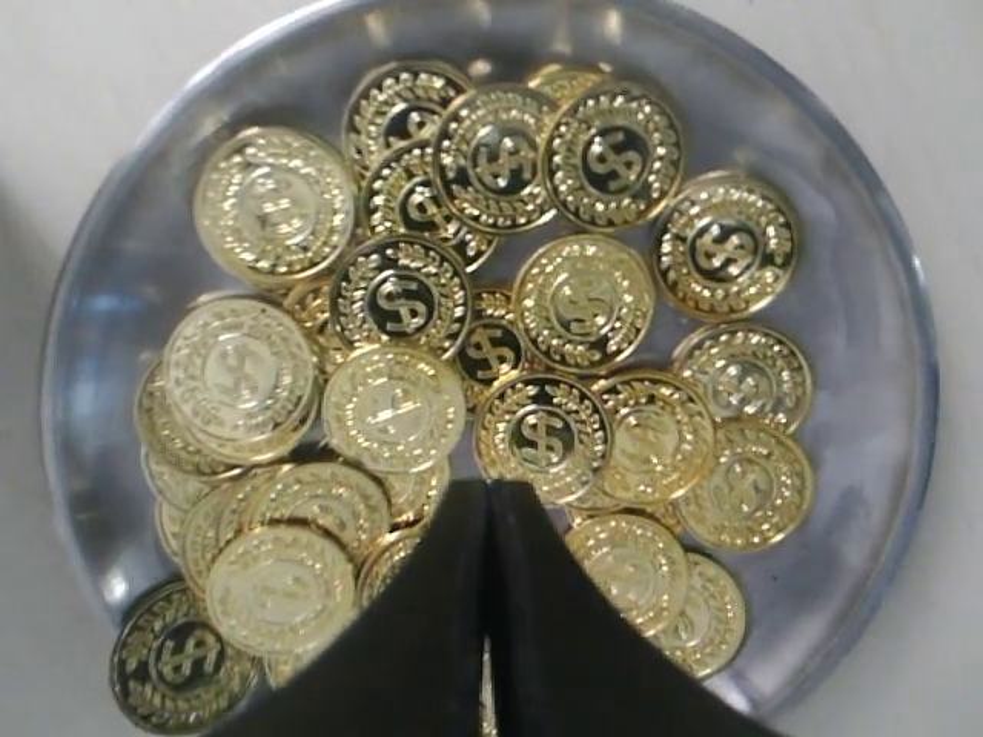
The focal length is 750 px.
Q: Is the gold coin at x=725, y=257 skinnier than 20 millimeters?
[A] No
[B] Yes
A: [A]
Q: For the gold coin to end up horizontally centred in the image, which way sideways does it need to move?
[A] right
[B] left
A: [B]
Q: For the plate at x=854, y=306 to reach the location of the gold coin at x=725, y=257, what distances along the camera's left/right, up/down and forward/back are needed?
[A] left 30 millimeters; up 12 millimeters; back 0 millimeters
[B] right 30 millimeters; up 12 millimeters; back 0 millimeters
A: [A]
